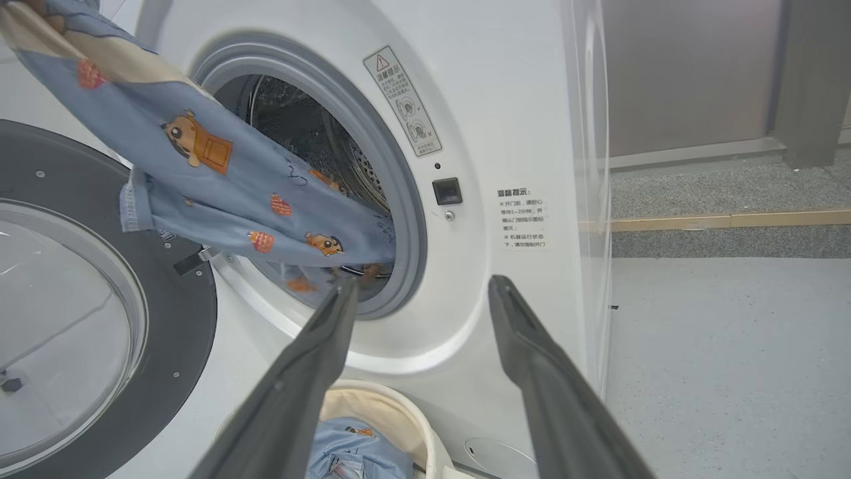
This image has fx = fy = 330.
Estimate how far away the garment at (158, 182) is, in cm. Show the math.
Actual span ≈ 12.2 cm
Edges: (125, 230), (216, 101)
Span in pixels = √((216 - 125)² + (230 - 101)²) = 158 px
Distance from the camera = focal length × actual span / span in pixels = 330 × 12.2 / 158 = 25.5 cm
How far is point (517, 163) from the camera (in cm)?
21.6
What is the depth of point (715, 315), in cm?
64.6
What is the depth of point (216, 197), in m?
0.268
